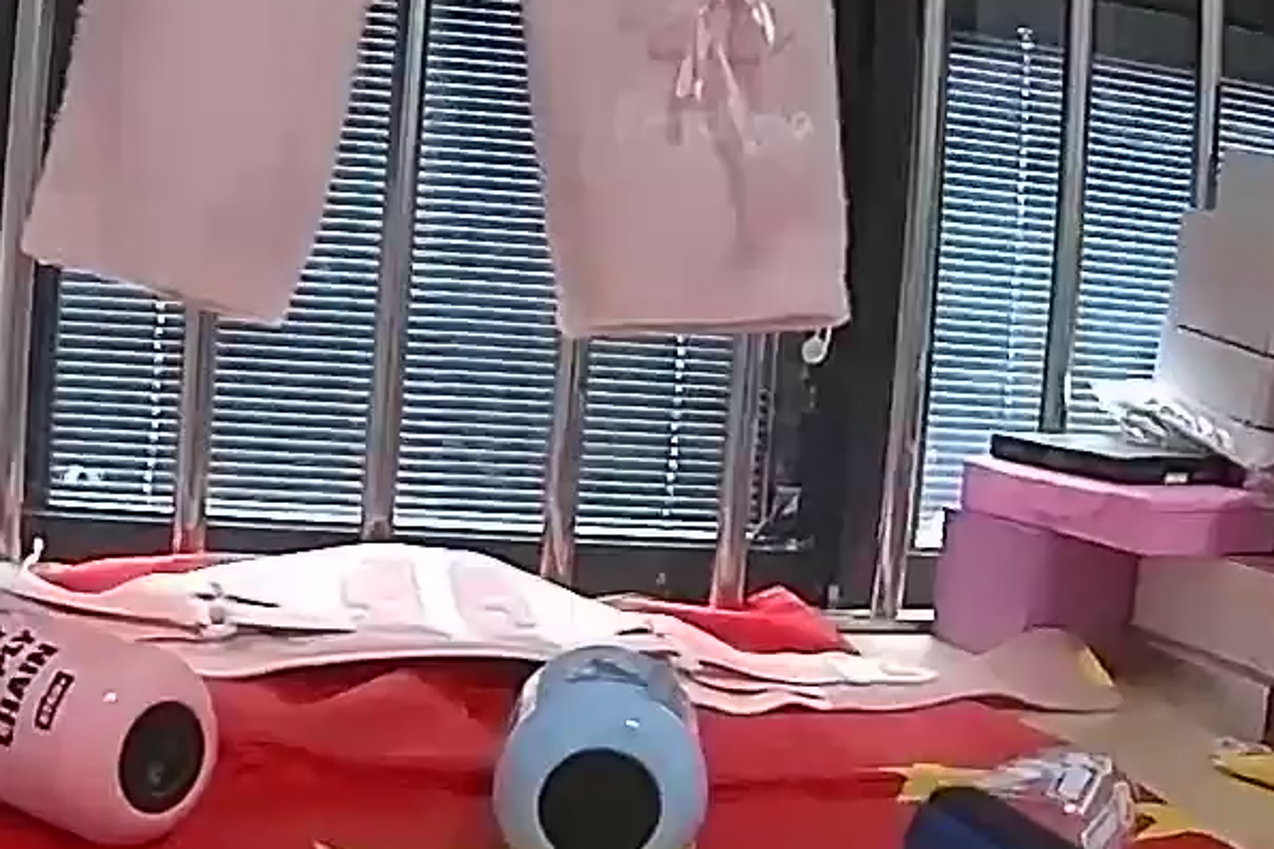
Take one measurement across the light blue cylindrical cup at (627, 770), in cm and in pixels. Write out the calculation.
Physical size ≈ 7.9 cm
Opposite edges: (496, 770), (704, 770)
Apparent size = 704 - 496 = 208 px
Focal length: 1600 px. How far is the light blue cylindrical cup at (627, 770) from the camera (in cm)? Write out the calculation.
Distance = focal length × physical size / apparent size = 1600 × 7.9 / 208 = 60.8 cm
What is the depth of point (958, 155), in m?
1.252
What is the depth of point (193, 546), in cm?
111.8
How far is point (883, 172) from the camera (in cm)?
119.9
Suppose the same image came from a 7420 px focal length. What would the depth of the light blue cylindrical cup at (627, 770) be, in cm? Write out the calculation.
Distance = focal length × physical size / apparent size = 7420 × 7.9 / 208 = 281.8 cm
